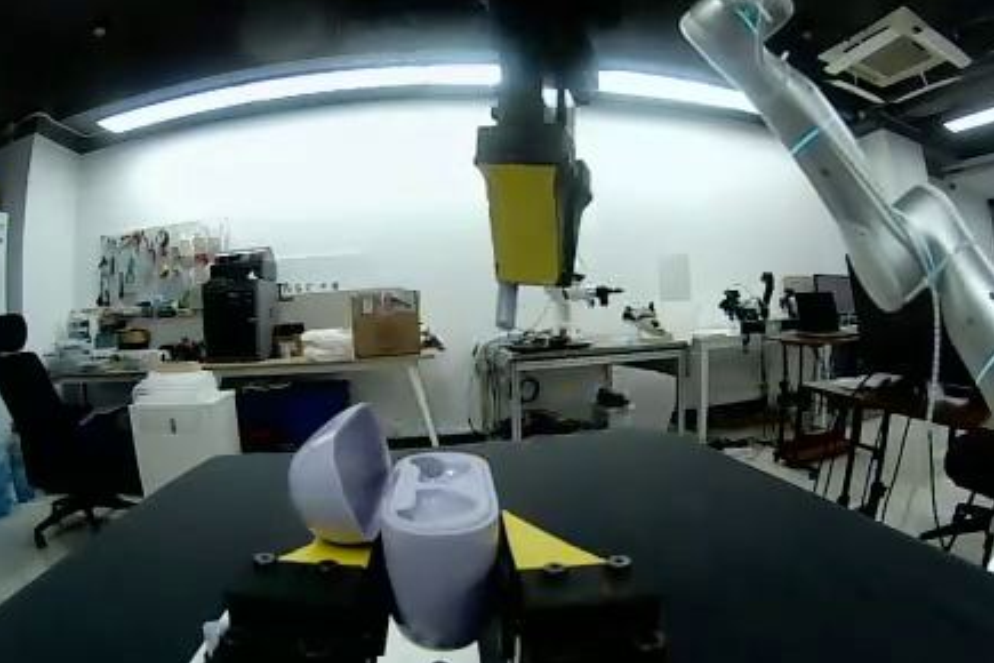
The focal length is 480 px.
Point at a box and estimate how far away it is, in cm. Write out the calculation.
Location: (382, 314)
Edge pixels: (353, 323), (419, 323)
Span in the image = 419 − 353 = 66 px
Physical span ≈ 34.0 cm
Distance = focal length × physical span / span in the image = 480 × 34.0 / 66 = 247.3 cm
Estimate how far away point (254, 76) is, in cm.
266.8
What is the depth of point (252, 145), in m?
3.04
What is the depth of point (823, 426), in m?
2.51
